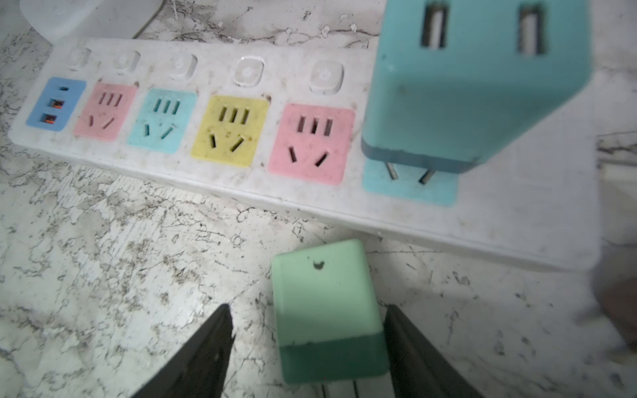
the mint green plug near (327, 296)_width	3.9 centimeters
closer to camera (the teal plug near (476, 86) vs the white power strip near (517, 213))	the teal plug
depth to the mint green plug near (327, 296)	8.5 centimeters
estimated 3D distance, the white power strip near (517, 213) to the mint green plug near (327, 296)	7.3 centimeters
